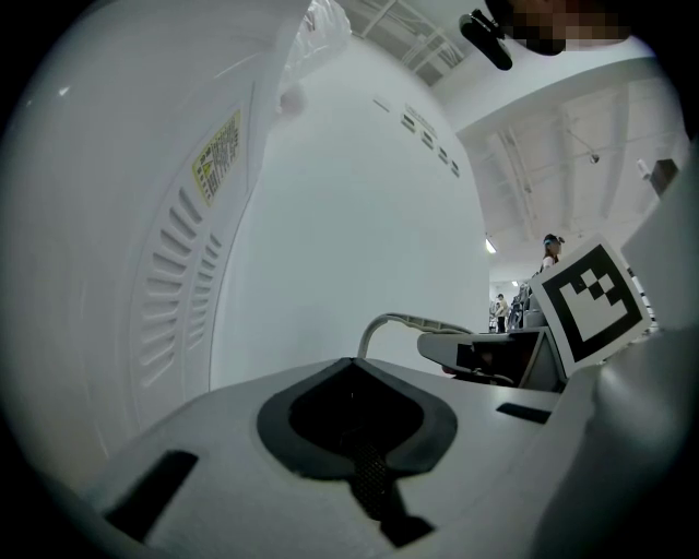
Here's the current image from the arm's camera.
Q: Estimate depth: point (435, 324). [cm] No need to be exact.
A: 16cm.
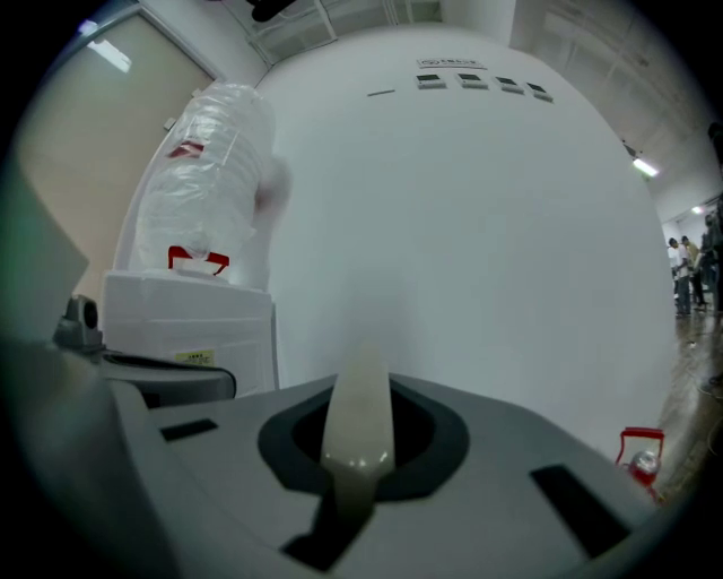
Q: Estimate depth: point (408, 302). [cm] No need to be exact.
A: 26cm.
